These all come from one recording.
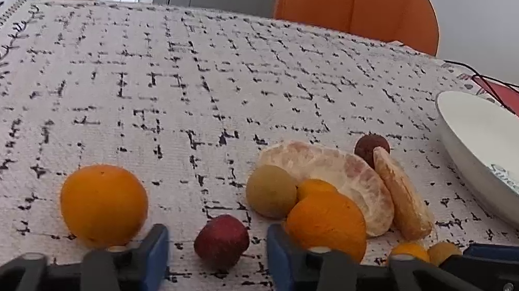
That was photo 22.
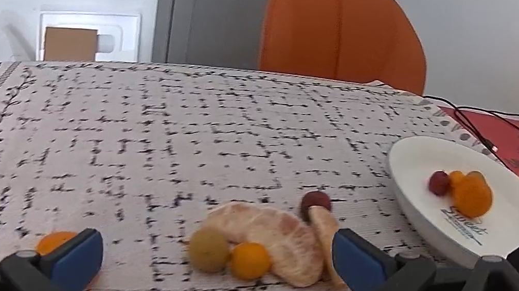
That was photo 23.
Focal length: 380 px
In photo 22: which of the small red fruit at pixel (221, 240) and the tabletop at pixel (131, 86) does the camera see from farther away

tabletop

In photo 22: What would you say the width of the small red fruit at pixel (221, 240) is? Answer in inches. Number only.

0.8

